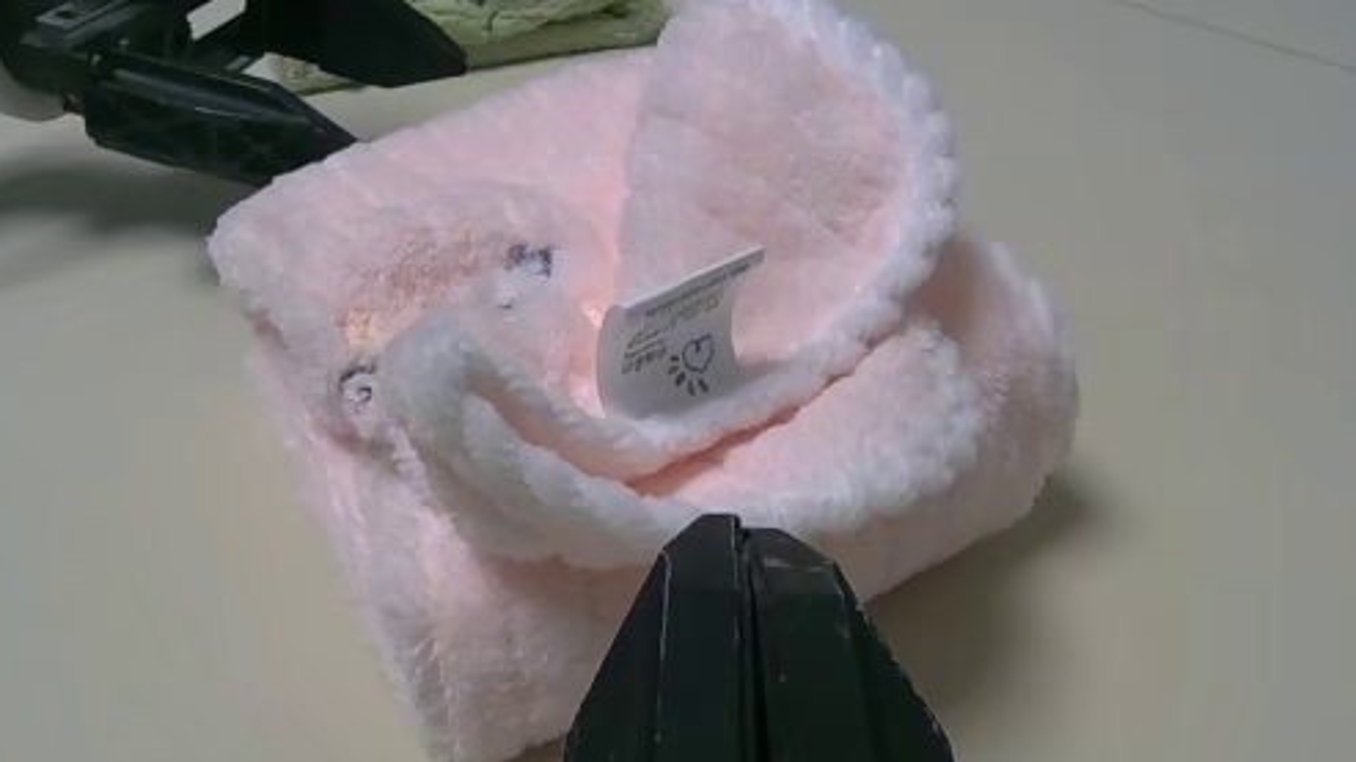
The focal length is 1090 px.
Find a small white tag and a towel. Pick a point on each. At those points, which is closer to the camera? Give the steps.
Small white tag: at (669, 358), depth ≈ 17.3 cm
Towel: at (430, 276), depth ≈ 21.8 cm
Depths: 17.3 < 21.8
Answer: small white tag
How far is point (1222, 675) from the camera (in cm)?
18.9
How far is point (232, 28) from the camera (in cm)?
35.9
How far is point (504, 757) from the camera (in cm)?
18.3
